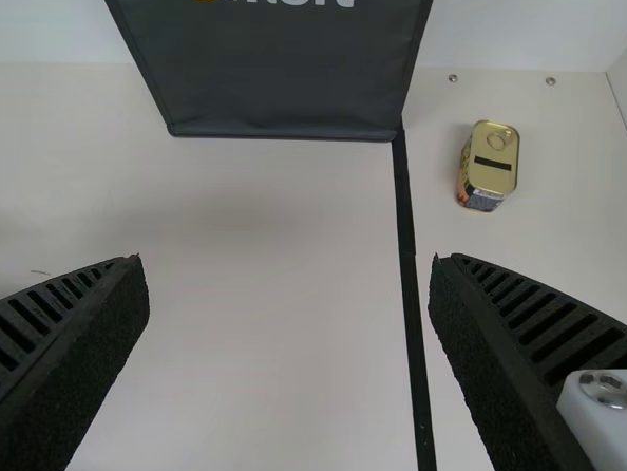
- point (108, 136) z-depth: 0.54 m
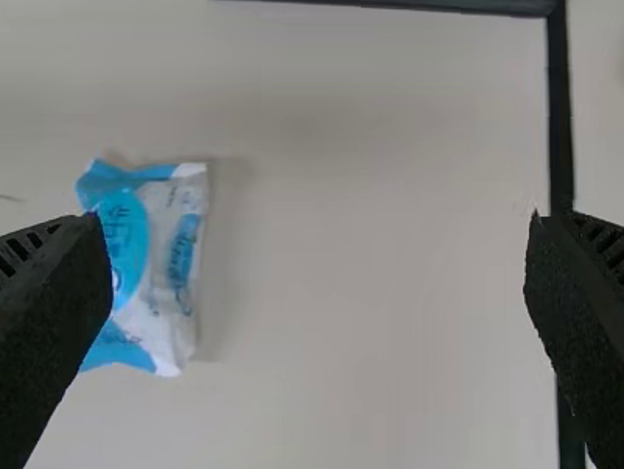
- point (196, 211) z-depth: 0.44 m
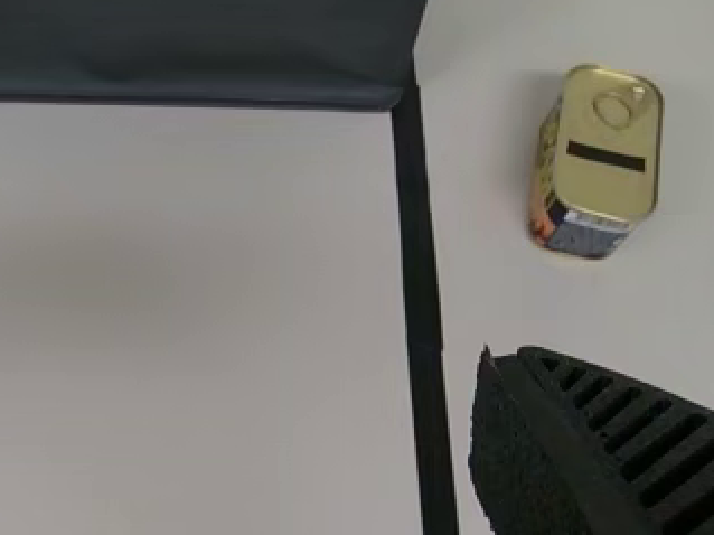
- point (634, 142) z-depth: 0.50 m
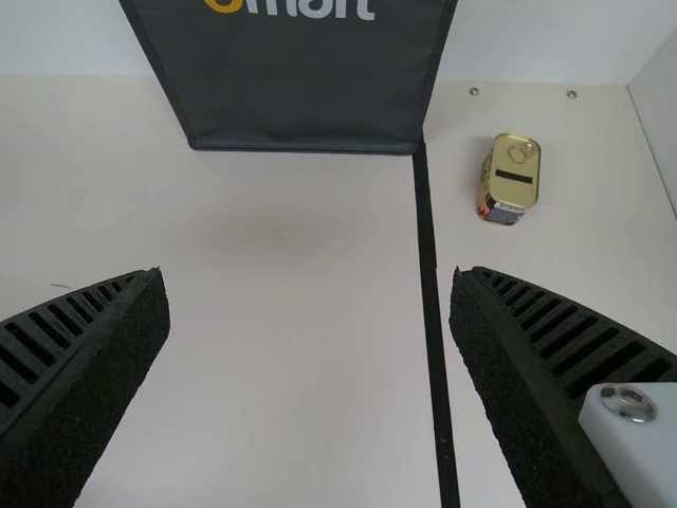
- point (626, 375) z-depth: 0.07 m
